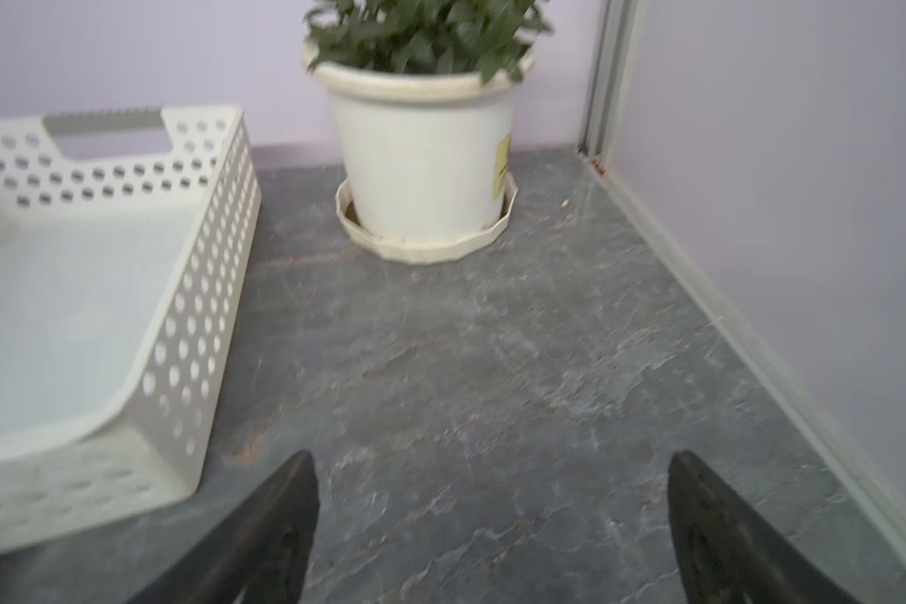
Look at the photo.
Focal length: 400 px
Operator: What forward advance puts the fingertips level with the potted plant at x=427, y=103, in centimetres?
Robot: 18.7 centimetres
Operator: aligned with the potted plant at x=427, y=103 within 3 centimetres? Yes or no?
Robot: no
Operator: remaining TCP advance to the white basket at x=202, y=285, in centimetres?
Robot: 12.6 centimetres
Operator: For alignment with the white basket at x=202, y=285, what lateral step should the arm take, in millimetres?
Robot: left: 159 millimetres
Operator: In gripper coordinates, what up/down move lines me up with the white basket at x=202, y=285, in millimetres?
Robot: down: 28 millimetres
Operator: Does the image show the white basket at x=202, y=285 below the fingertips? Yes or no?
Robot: no
